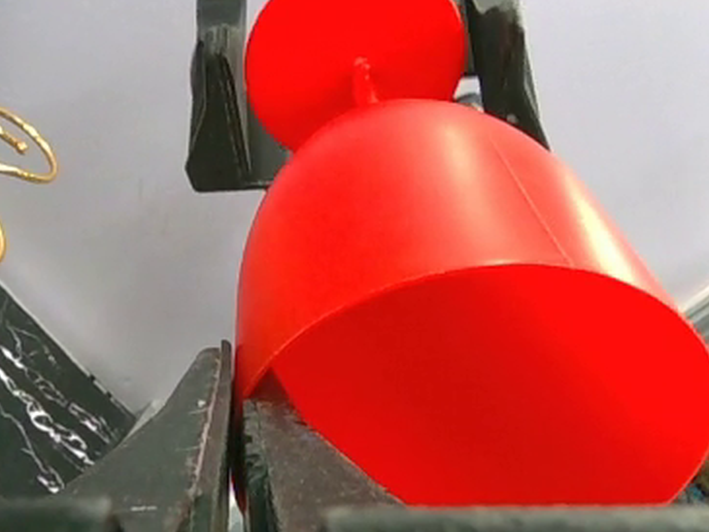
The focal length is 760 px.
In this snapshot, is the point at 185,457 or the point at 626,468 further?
the point at 626,468

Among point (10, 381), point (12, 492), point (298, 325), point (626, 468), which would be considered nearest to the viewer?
point (298, 325)

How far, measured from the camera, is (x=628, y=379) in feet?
0.419

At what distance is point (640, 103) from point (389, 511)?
2.690ft

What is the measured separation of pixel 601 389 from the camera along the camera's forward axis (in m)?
0.129

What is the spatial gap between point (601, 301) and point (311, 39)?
0.507 ft

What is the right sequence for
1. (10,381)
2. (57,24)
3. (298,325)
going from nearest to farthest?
(298,325), (10,381), (57,24)

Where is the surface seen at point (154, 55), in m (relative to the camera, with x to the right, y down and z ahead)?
(-0.217, -0.229, 0.804)

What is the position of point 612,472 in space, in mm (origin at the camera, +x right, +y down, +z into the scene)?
(43, 35, 137)

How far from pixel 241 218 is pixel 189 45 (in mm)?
196

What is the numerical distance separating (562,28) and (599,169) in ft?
0.479

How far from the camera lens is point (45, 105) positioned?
0.826 m

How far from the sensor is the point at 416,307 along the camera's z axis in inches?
4.56

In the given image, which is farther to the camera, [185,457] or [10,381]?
[10,381]

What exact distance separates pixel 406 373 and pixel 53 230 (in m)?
0.829

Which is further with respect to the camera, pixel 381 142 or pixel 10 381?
pixel 10 381

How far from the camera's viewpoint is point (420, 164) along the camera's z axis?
0.137m

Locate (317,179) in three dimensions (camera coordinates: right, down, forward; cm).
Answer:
(-0.7, -1.6, 14.6)

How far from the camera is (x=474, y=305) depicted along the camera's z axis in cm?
11.7

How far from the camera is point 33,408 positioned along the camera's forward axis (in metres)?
0.752

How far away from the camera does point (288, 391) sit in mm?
119

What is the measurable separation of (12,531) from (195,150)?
0.272 meters

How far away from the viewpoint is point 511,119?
11.26 inches
